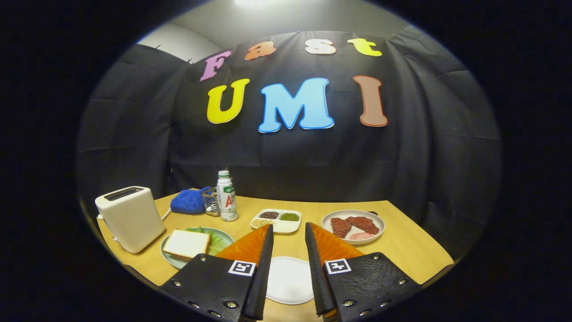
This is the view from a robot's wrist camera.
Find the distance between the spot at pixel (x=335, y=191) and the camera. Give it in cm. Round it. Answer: 65 cm
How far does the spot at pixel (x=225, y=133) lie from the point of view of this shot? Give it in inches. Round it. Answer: 29 in
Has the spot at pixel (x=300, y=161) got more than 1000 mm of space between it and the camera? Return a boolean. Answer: False
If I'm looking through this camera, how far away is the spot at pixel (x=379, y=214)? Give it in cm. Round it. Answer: 47 cm
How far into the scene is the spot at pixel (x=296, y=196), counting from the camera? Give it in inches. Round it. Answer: 27 in
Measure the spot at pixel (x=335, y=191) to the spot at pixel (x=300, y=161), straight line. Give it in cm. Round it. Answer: 23 cm
